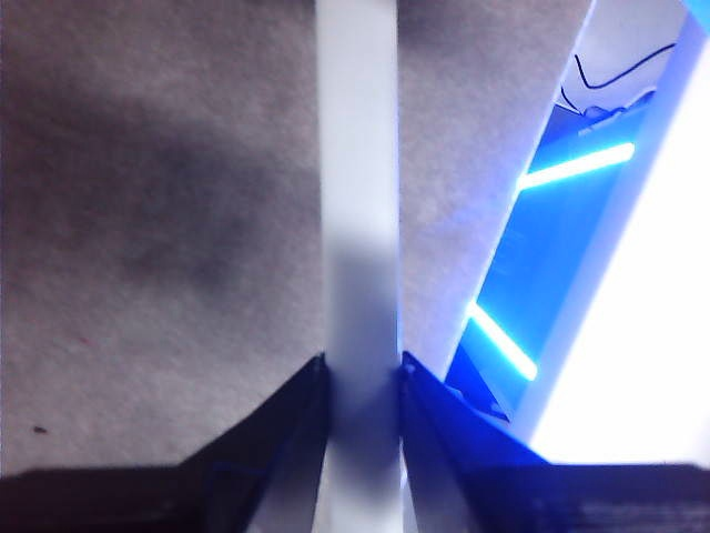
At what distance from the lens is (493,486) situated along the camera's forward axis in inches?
2.60

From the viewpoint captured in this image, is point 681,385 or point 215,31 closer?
point 215,31

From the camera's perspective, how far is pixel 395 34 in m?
0.11

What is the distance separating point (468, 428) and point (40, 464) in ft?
0.67

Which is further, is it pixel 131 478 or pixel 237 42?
pixel 237 42

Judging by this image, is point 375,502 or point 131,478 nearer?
point 131,478

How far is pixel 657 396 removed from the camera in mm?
237

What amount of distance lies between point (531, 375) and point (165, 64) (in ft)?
0.70

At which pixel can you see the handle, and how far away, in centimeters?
[357,200], 11.1 centimeters

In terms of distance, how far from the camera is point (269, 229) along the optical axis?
0.683ft

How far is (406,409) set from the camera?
0.368 feet

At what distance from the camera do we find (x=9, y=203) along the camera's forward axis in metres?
0.20

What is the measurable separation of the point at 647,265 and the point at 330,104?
0.18 meters

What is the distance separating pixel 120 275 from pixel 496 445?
0.567 feet

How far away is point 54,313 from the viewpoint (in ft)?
0.67

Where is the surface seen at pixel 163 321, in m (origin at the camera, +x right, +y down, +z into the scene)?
(-0.083, 0.022, 0.209)

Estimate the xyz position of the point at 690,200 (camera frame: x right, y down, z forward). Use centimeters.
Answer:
(14.5, -3.0, 22.4)

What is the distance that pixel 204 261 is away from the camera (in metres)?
0.21
